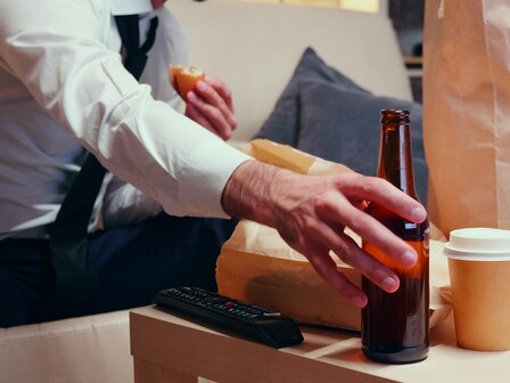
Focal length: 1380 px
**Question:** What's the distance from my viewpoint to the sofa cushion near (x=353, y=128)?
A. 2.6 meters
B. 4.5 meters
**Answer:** A

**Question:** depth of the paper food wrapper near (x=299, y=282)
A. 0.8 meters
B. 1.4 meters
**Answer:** B

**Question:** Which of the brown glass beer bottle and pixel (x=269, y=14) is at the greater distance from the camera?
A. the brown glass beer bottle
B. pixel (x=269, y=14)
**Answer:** B

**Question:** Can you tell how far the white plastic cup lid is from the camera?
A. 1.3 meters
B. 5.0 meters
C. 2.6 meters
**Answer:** A

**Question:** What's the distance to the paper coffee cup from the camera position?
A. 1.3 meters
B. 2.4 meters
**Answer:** A

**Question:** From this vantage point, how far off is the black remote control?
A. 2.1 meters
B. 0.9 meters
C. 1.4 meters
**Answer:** C

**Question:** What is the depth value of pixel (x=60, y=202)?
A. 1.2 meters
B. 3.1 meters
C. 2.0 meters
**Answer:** C

